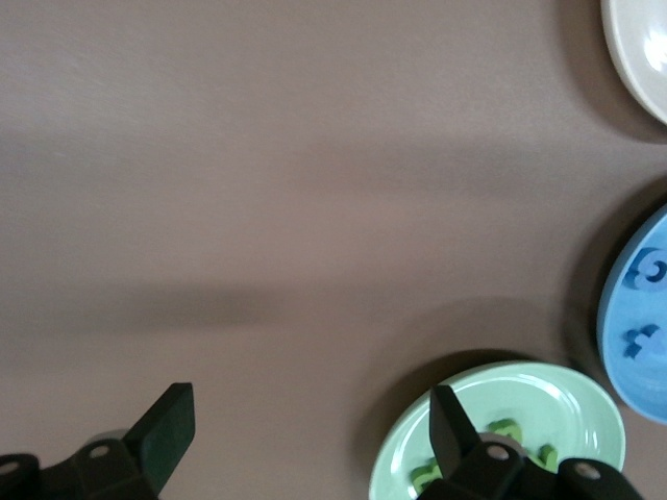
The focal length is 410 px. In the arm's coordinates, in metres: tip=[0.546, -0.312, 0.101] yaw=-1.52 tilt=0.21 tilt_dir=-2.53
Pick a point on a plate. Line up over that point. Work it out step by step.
Plate: at (561, 410)
Going straight down, the gripper lands at: (302, 304)
Offset right in the picture: about 0.198 m
Offset up in the picture: about -0.102 m
Picture right, in the arm's axes = (cos(yaw), sin(yaw)) = (cos(-1.52), sin(-1.52)) = (0.051, -0.999)
Picture up, in the arm's axes = (-sin(yaw), cos(yaw)) = (0.999, 0.051)
Move = offset right * picture right + offset up * picture up = 0.198 * (0.051, -0.999) + (-0.102) * (0.999, 0.051) = (-0.092, -0.203) m
New position = tip + move = (0.546, -0.312) + (-0.092, -0.203) = (0.454, -0.515) m
Length of the move = sqrt((-0.092)^2 + (-0.203)^2) = 0.223 m
Already lined up (within 0.02 m)? 0.223 >= 0.02, so no
